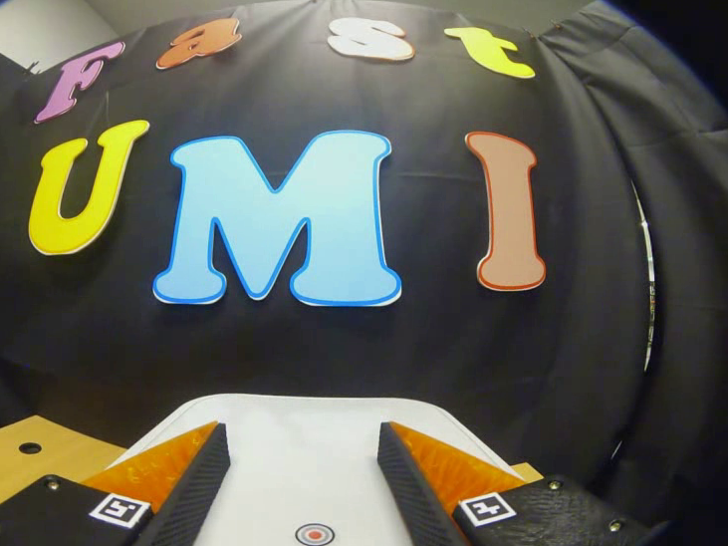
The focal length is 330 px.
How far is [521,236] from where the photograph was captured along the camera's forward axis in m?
0.478

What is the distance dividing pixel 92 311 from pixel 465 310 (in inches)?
23.97

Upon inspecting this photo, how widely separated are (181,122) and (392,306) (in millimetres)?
498

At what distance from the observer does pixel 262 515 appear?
0.294ft

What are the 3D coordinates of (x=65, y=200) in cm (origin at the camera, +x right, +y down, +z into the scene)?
(-54.9, -17.9, 38.7)

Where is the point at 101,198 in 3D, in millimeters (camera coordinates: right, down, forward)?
(-439, -161, 394)

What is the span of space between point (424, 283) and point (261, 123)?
0.378m

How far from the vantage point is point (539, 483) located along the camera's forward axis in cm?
6.9

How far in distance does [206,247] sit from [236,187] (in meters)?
0.105

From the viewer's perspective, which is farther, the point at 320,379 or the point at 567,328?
the point at 567,328

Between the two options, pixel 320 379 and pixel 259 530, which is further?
pixel 320 379

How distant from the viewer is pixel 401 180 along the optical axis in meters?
0.448

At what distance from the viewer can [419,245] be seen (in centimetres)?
44.3

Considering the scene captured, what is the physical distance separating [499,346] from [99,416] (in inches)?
29.25

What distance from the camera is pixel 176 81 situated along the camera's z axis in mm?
450

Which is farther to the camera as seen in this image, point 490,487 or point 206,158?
point 206,158

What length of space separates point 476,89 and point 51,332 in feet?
3.233

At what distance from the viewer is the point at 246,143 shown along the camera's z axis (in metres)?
0.428

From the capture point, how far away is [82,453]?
13.21 inches

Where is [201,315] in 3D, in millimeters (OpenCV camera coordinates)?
(-227, 66, 400)

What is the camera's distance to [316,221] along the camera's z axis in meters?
0.409
